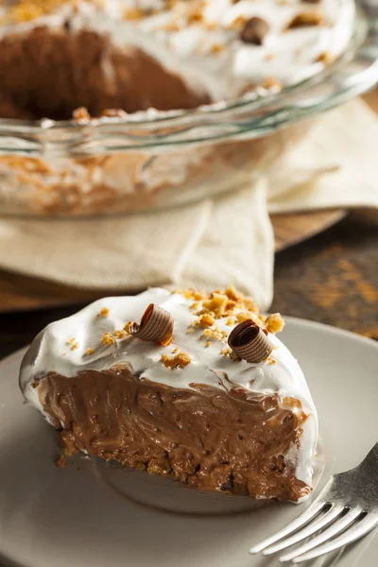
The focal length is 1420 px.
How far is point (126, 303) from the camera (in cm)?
54.1
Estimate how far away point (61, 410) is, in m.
0.530
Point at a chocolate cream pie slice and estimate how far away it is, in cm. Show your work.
Location: (179, 392)
Edge pixels: (31, 347), (315, 432)
Span in the image = √((315 − 31)² + (432 − 347)²) = 296 px
Physical span ≈ 10.7 cm
Depth = focal length × physical span / span in the image = 1420 × 10.7 / 296 = 51.3 cm
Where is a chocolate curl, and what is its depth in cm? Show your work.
Location: (154, 326)
Edge pixels: (128, 327), (173, 325)
Span in the image = √((173 − 128)² + (327 − 325)²) = 45 px
Physical span ≈ 1.6 cm
Depth = focal length × physical span / span in the image = 1420 × 1.6 / 45 = 50.5 cm
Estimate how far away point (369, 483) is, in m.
0.502
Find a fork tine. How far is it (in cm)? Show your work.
Location: (306, 530)
Edge pixels: (263, 554), (342, 508)
Span in the image = √((342 − 263)² + (554 − 508)²) = 91 px
Physical span ≈ 3.1 cm
Depth = focal length × physical span / span in the image = 1420 × 3.1 / 91 = 48.4 cm
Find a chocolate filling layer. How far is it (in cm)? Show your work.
Location: (180, 430)
Edge pixels: (40, 396), (295, 464)
Span in the image = √((295 − 40)² + (464 − 396)²) = 264 px
Physical span ≈ 9.6 cm
Depth = focal length × physical span / span in the image = 1420 × 9.6 / 264 = 51.6 cm
